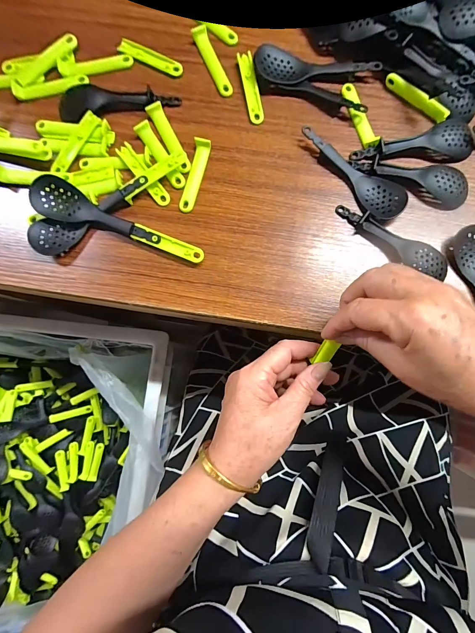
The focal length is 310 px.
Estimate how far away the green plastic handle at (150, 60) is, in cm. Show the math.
Edge pixels: (119, 44), (183, 72)
Actual size parallel to the image plane ≈ 7.7 cm
Size in pixels = √((183 - 119)² + (72 - 44)²) = 70 px
Distance from the camera = focal length × actual size / size in pixels = 310 × 7.7 / 70 = 34.1 cm
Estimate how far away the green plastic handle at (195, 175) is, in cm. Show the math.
Edge pixels: (204, 138), (186, 213)
Actual size parallel to the image plane ≈ 8.0 cm
Size in pixels = √((204 - 186)² + (213 - 138)²) = 77 px
Distance from the camera = focal length × actual size / size in pixels = 310 × 8.0 / 77 = 32.2 cm
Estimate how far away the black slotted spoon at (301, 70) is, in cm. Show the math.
Edge pixels: (255, 50), (380, 70)
Actual size parallel to the image plane ≈ 13.3 cm
Size in pixels = √((380 - 255)² + (70 - 50)²) = 127 px
Distance from the camera = focal length × actual size / size in pixels = 310 × 13.3 / 127 = 32.5 cm
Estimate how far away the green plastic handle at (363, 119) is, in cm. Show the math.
Edge pixels: (344, 83), (373, 146)
Actual size parallel to the image plane ≈ 7.3 cm
Size in pixels = √((373 - 344)² + (146 - 83)²) = 69 px
Distance from the camera = focal length × actual size / size in pixels = 310 × 7.3 / 69 = 32.8 cm
